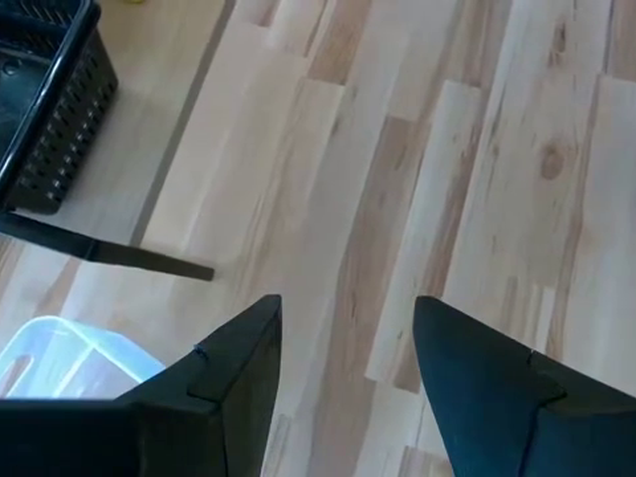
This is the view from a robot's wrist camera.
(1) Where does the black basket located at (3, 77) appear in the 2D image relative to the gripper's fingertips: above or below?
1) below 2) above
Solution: 2) above
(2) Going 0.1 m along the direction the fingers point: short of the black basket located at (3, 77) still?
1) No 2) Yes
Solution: 2) Yes
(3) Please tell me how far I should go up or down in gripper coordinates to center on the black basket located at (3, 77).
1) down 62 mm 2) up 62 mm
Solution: 2) up 62 mm
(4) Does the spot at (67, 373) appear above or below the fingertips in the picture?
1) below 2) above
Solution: 1) below
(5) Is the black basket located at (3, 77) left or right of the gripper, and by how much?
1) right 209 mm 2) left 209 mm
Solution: 2) left 209 mm
